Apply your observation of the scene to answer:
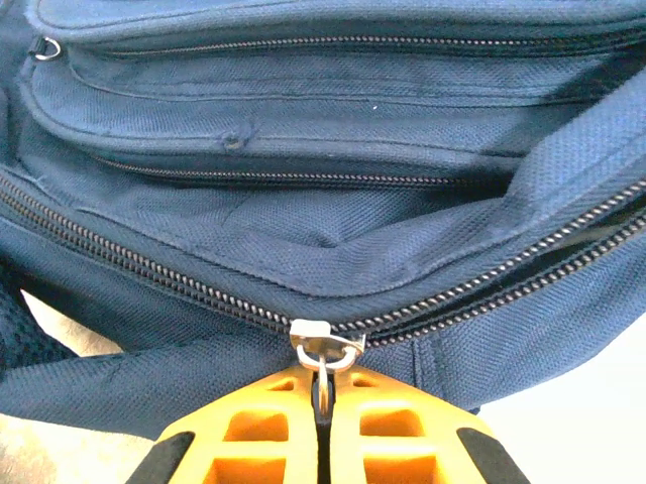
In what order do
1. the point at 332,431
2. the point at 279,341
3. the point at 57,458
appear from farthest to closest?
the point at 57,458, the point at 279,341, the point at 332,431

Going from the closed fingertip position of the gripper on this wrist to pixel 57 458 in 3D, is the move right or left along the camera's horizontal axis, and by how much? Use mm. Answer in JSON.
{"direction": "left", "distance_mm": 89}

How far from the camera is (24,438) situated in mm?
134

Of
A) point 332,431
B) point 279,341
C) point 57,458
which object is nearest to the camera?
point 332,431

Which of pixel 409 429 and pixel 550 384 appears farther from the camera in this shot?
pixel 550 384

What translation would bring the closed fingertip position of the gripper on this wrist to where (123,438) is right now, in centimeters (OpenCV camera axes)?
(-6.7, 3.1, 3.7)

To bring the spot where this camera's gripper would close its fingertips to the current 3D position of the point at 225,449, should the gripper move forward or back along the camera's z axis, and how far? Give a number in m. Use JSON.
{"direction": "back", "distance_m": 0.034}

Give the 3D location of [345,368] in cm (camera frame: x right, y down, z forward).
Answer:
(0.5, 2.5, 7.9)

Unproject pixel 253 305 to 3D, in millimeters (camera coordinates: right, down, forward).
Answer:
(-14, 14, 85)

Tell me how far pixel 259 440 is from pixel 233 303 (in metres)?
0.03

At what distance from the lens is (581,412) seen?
0.392ft

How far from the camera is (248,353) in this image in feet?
0.30

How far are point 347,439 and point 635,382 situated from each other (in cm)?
11.2

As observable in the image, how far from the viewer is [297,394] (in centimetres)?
7.6

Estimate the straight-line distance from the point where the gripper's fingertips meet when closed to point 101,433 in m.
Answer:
0.09

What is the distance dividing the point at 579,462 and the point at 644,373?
0.04m

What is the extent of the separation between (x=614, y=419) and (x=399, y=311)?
3.63 inches

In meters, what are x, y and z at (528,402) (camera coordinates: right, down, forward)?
(0.065, 0.050, 0.123)

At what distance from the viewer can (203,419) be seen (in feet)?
0.22

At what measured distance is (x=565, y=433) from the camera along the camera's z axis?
0.385ft

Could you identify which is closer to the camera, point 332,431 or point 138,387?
point 332,431

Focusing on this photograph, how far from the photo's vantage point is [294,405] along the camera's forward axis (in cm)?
7.2

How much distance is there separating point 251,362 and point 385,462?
0.135ft

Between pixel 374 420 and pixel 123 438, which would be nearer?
pixel 374 420

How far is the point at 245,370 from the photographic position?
91 millimetres

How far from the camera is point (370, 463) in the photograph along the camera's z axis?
5.9 centimetres
